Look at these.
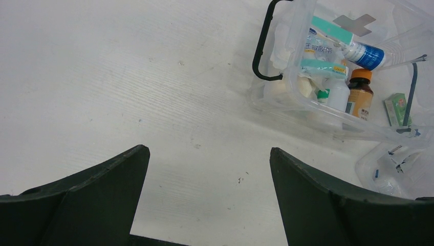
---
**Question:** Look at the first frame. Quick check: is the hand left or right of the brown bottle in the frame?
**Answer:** Left.

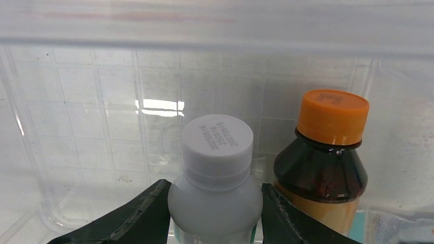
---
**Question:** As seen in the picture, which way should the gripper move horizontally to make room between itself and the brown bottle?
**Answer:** Left.

